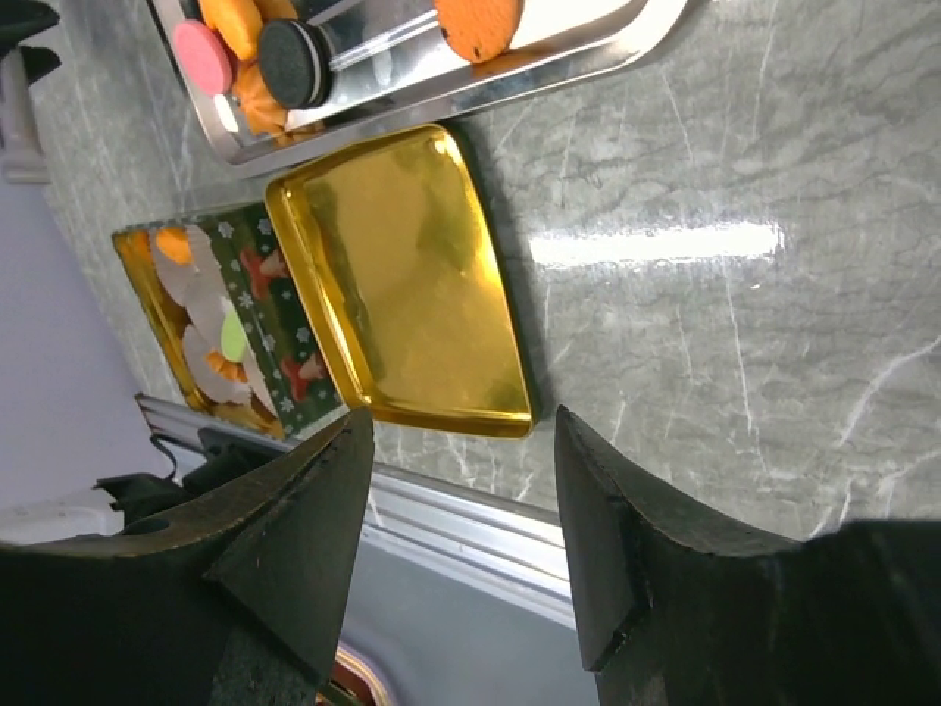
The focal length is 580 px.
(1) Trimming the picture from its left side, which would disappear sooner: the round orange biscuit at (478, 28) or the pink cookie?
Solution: the pink cookie
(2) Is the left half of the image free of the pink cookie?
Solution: no
